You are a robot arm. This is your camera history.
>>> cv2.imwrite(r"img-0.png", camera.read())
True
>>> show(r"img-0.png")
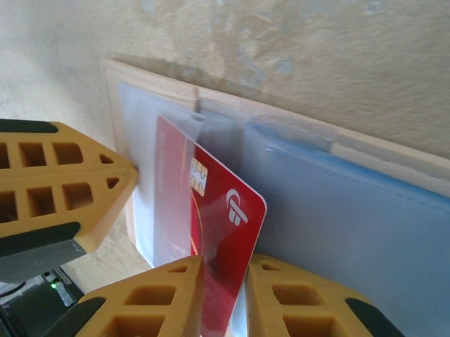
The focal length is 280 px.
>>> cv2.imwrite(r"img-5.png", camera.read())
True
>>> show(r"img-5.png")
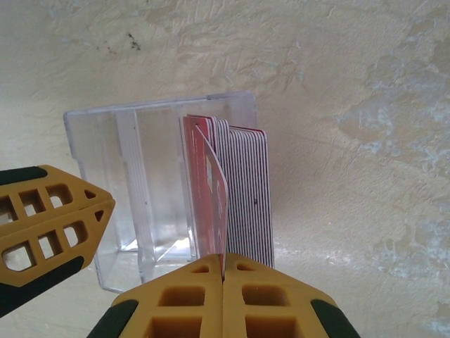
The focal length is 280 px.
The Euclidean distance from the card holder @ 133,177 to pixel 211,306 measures 14.3 centimetres.
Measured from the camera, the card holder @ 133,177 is 19.0 centimetres away.
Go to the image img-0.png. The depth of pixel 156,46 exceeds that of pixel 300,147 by 2.2 centimetres.
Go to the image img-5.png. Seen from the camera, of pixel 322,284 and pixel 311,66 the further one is pixel 322,284.
